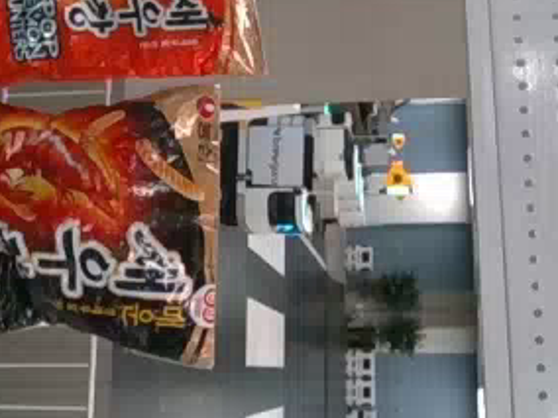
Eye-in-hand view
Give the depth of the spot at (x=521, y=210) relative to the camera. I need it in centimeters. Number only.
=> 47.7
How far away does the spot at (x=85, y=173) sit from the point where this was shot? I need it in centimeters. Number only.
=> 44.7
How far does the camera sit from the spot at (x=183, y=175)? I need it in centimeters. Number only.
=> 45.8
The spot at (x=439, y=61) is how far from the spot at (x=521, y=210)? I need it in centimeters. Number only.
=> 166.9
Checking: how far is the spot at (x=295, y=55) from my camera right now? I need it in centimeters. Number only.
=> 210.6
